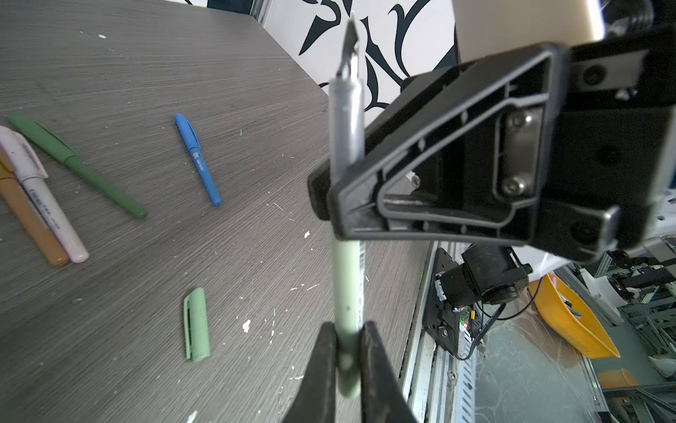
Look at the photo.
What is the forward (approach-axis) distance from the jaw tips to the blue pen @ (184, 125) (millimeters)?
268 mm

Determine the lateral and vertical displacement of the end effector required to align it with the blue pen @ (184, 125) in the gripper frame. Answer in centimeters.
left: 21.5 cm; up: 3.2 cm

